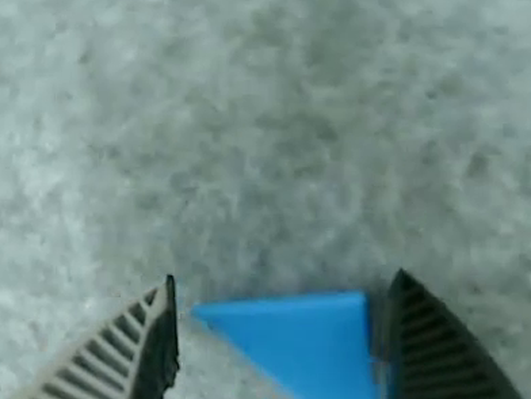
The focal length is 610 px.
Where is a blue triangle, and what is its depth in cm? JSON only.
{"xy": [312, 350], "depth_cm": 12.0}
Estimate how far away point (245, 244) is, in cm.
12.3
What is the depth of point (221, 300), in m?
0.125
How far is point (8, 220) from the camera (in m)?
0.129
